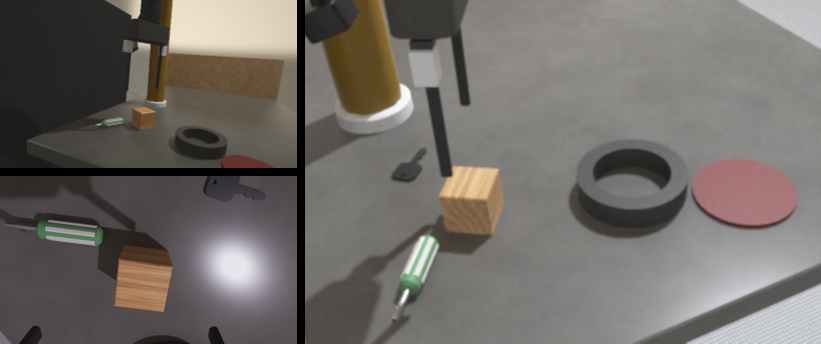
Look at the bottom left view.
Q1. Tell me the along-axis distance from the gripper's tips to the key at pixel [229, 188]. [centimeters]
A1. 10 centimeters

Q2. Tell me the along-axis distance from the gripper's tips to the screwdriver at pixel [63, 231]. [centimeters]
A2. 8 centimeters

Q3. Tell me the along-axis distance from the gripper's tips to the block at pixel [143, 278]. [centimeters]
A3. 6 centimeters

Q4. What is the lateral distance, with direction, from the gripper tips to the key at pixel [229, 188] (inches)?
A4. right by 3 inches

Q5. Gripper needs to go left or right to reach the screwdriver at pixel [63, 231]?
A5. left

